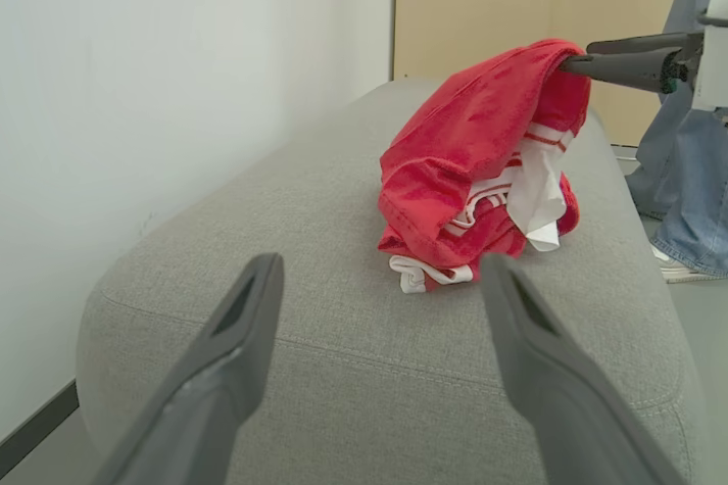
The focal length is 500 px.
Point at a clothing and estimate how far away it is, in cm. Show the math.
Position in the image: (474, 150)
Opposite edges: (451, 76), (522, 251)
Apparent size = sqrt((522 - 451)**2 + (251 - 76)**2) = 189 px
True size ~ 17.0 cm
Depth = focal length * true size / apparent size = 500 * 17.0 / 189 = 45.0 cm
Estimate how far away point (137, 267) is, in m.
0.50
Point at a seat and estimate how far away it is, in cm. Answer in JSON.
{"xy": [392, 375], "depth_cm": 39.5}
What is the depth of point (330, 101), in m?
1.49
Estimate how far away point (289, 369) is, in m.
0.41
